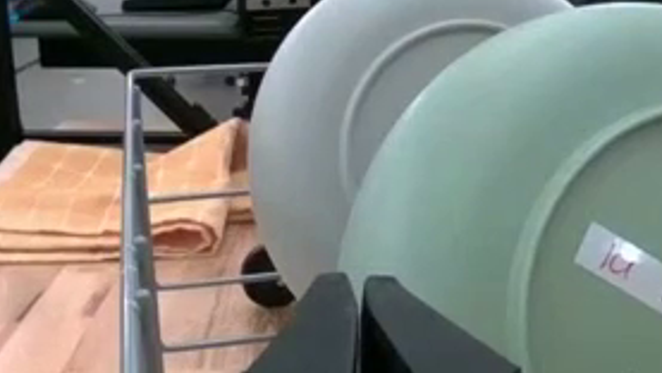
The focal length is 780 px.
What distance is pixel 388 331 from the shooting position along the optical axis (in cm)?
8.6

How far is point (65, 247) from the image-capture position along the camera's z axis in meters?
0.494

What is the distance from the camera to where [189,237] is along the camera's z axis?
0.516 metres

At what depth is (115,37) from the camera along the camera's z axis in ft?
2.384

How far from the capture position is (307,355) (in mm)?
79

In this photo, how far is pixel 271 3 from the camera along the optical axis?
606 millimetres

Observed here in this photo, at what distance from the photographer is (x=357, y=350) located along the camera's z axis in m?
0.086

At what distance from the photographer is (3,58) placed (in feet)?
2.438

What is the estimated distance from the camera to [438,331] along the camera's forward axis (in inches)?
3.39
